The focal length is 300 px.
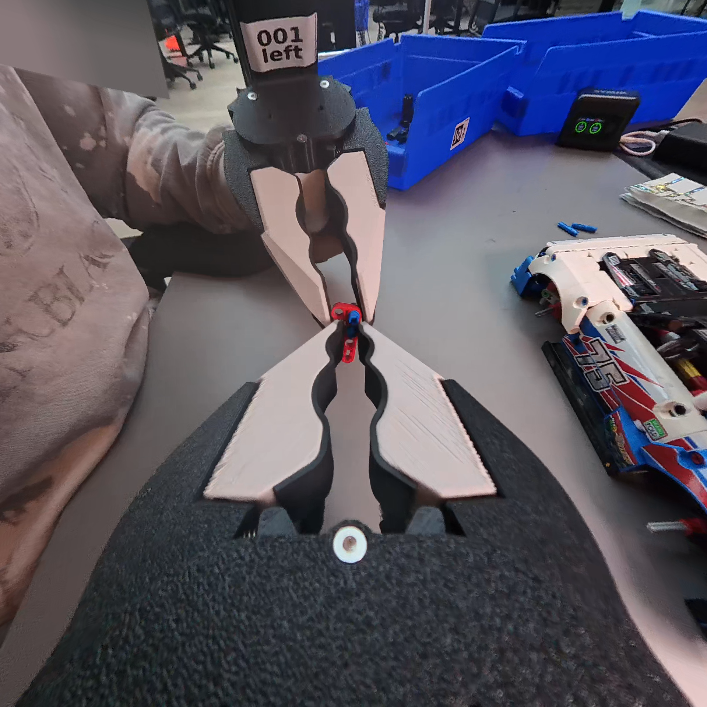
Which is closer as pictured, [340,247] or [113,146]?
[340,247]

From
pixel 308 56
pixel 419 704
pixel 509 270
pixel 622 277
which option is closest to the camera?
pixel 419 704

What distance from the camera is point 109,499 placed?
182mm

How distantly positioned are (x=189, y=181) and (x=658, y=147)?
598mm

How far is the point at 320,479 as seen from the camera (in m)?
0.071

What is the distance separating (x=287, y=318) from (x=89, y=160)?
0.251 meters

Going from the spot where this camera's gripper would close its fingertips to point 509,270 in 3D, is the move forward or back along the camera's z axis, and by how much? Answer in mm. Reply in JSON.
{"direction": "forward", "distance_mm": 136}

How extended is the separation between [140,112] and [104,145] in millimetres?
58

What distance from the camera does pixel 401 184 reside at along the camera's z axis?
37.8 centimetres

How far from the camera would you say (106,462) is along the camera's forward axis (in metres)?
0.196

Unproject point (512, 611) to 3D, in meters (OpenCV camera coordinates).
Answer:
(0.024, 0.038, 0.044)

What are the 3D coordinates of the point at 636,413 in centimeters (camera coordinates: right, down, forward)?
(15.9, 3.4, 16.7)

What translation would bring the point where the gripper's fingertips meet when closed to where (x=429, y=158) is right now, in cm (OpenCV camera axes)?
(9.9, -24.0, 23.4)

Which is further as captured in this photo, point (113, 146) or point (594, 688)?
point (113, 146)

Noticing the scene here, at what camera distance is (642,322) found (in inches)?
6.98

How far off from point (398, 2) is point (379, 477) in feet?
15.039

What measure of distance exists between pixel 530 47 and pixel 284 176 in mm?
681

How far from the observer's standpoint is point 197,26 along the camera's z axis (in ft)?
12.734

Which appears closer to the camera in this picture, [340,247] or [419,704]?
[419,704]

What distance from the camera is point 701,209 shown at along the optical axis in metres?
0.295

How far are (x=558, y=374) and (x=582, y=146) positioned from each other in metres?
0.427

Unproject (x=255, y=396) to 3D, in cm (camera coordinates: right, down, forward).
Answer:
(-3.0, 1.3, 8.9)

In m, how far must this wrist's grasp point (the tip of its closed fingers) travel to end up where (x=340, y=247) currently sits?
0.104

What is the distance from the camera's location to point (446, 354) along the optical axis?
0.234 meters

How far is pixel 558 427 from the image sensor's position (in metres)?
0.194

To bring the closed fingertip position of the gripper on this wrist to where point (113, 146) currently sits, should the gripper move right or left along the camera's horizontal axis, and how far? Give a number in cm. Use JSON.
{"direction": "left", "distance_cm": 23.8}

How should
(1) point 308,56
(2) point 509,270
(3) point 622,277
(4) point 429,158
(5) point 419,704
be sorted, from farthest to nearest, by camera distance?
(4) point 429,158 > (2) point 509,270 > (3) point 622,277 > (1) point 308,56 > (5) point 419,704
